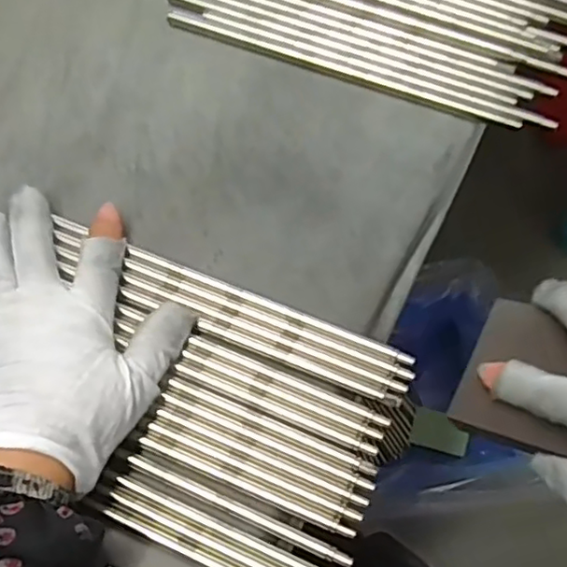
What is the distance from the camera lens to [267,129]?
393 mm

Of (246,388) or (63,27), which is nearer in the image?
(246,388)

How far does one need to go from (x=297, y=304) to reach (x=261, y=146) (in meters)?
0.105

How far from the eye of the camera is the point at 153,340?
30.8 cm

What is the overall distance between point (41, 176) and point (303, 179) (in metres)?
0.149

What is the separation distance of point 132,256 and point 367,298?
0.423ft

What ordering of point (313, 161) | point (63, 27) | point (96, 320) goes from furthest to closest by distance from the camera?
1. point (63, 27)
2. point (313, 161)
3. point (96, 320)

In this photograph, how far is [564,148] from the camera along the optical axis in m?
1.321

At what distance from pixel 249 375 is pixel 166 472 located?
2.45 inches

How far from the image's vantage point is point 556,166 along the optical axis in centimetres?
132.2

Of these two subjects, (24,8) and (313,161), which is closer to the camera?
(313,161)

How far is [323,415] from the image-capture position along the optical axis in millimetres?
308

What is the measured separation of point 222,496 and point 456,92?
277mm

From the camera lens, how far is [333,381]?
31.6 cm

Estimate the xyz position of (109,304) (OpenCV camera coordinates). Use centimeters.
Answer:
(-8.6, 1.3, 32.5)

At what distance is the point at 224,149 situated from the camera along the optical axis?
1.273ft

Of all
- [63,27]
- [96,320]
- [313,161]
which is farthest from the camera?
[63,27]

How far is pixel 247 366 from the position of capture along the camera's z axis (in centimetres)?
32.0

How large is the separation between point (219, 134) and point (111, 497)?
218 mm

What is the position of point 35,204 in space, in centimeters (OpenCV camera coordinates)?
(-13.1, -3.8, 35.3)

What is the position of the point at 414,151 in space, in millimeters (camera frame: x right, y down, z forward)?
(79, -75, 387)

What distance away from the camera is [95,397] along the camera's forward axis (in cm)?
27.8
